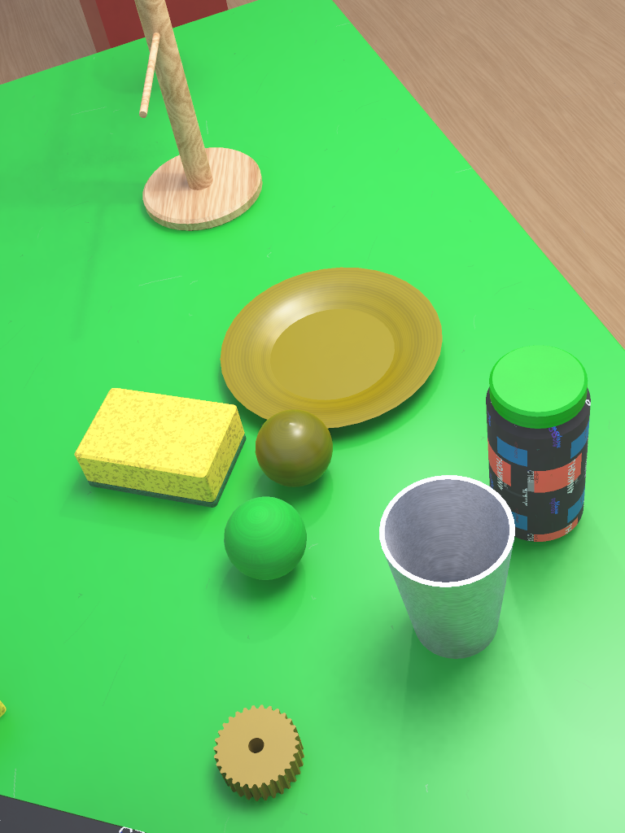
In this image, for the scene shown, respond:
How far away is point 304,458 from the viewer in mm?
759

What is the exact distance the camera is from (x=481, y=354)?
85.7cm

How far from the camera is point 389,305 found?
894 mm

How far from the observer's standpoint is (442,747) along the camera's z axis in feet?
2.137

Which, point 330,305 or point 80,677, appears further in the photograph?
point 330,305

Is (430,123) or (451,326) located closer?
(451,326)

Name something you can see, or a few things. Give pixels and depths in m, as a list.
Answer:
- cup (450, 549): 0.693 m
- gear (259, 752): 0.645 m

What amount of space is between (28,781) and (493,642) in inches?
12.10

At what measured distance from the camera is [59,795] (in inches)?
26.31

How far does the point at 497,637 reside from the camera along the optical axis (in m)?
0.693

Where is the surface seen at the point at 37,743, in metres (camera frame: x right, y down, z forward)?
(-0.177, 0.211, 0.694)

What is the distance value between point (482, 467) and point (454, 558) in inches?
4.17

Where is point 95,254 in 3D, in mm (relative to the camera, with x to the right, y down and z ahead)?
(-205, -153, 1014)

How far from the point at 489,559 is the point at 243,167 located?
1.727 feet

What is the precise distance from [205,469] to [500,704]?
0.856 ft

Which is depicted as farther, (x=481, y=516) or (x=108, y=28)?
(x=108, y=28)

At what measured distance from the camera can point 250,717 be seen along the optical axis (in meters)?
0.661

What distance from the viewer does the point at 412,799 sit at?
0.634 m
